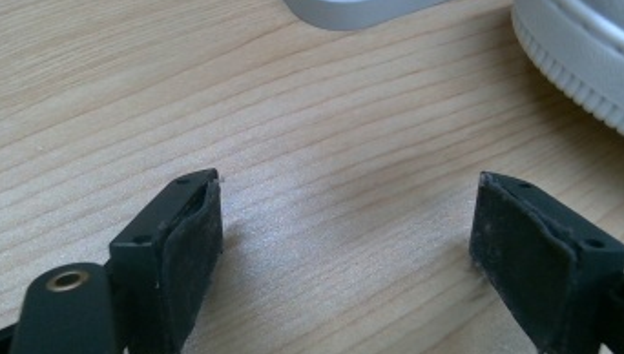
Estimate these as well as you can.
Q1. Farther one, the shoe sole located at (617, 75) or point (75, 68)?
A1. Point (75, 68)

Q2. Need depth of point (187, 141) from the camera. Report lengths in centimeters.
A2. ~12.1 cm

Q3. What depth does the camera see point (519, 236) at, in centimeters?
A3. ~7.0 cm

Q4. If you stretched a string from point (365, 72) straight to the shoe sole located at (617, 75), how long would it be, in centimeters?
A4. ~7.0 cm

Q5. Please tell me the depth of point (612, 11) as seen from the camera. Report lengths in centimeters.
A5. ~9.8 cm

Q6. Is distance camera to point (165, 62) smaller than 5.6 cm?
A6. No

